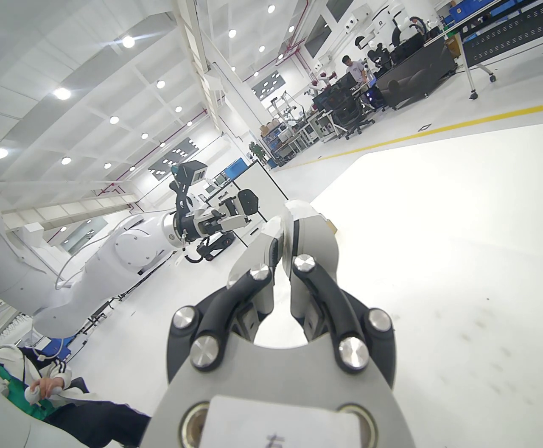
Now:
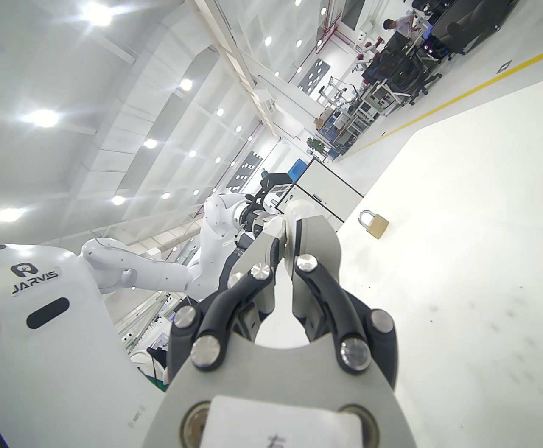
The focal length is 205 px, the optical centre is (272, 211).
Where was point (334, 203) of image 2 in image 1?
[269, 209]
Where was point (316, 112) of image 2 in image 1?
[264, 119]
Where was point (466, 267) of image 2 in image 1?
[426, 277]
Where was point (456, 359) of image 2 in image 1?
[427, 370]
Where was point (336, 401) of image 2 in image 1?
on the gripper
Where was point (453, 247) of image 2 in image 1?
[410, 257]
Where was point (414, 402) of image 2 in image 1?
hidden
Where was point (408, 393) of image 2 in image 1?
hidden
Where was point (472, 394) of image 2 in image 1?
[450, 408]
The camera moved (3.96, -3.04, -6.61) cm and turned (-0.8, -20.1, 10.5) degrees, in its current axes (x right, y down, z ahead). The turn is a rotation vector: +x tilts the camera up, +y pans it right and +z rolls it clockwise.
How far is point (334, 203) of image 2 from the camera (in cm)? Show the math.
Same point in image 1: (269, 209)
Lens distortion: small
With the camera's turn undone = (269, 209) rotated by (0.8, 20.1, -10.5) degrees = (343, 200)
Shift in x = 343 − 334 = 9 px, too small to triangulate
Depth by eye ≈ 233.9 cm
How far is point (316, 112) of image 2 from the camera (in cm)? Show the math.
Same point in image 1: (264, 119)
Lens distortion: small
With the camera's turn undone = (264, 119) rotated by (0.8, 20.1, -10.5) degrees = (320, 109)
Shift in x = 320 − 316 = 4 px, too small to triangulate
Depth by eye ≈ 608.1 cm
